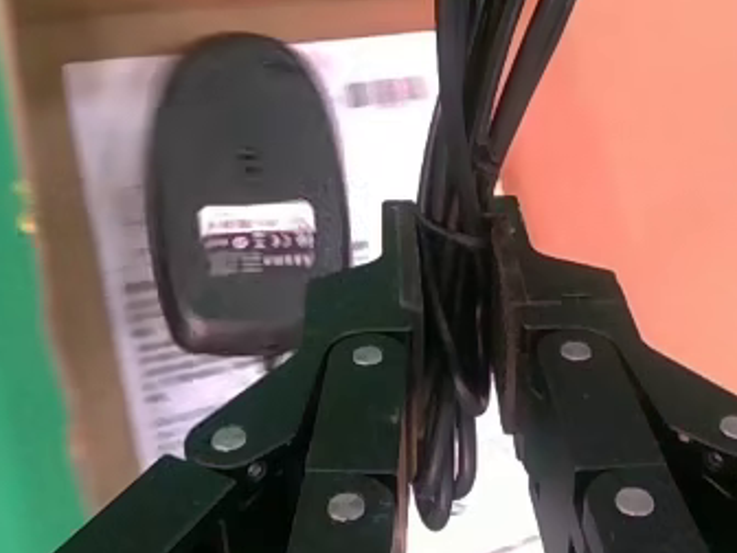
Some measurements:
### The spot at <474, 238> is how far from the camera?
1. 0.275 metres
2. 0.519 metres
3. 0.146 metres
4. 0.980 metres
3.

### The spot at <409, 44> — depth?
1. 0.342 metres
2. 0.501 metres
1.

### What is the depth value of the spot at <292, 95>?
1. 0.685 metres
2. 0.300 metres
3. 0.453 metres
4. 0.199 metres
2.

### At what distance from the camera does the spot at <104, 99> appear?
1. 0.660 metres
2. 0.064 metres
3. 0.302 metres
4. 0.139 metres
3.

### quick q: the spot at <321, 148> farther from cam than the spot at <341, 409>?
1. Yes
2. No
1.

